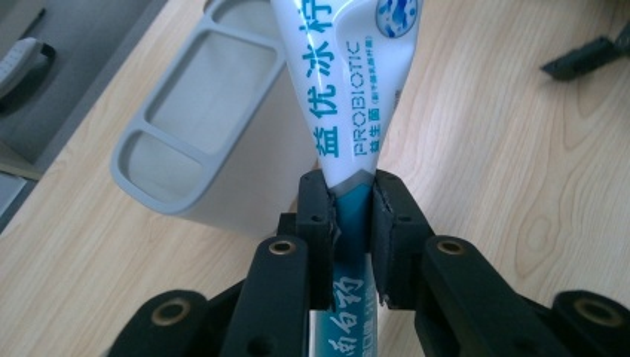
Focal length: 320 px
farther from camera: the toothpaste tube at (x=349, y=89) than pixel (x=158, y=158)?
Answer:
No.
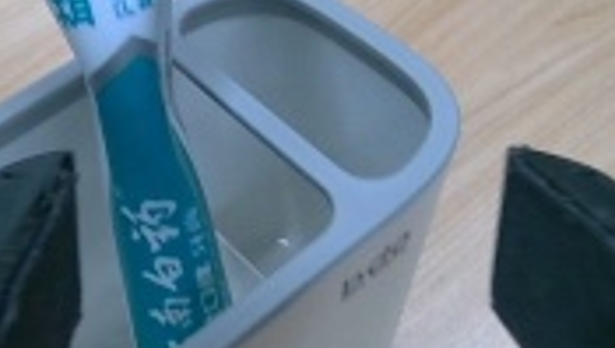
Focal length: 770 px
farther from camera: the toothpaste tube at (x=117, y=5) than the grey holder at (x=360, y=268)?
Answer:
No.
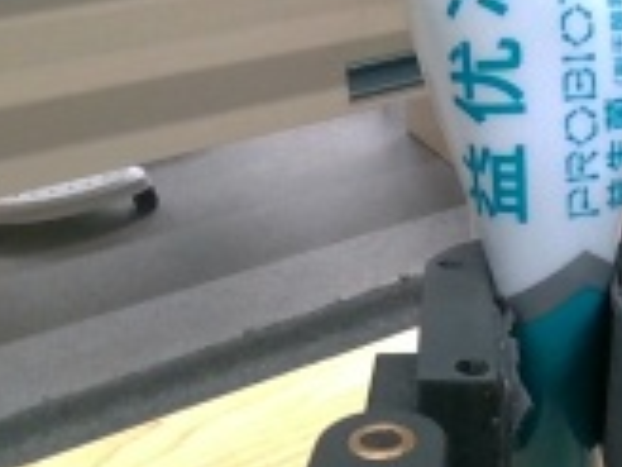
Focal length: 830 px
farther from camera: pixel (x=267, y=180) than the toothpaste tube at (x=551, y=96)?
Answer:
Yes.
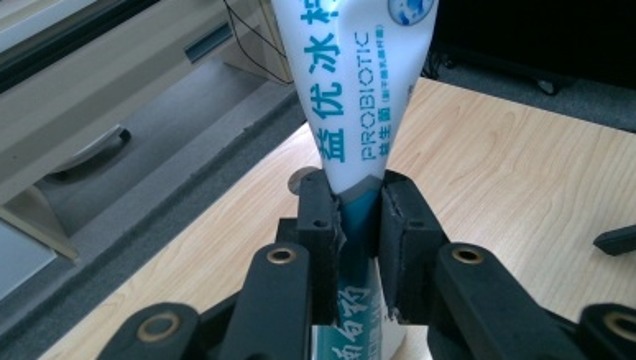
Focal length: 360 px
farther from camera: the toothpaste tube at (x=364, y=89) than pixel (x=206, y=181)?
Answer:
No.
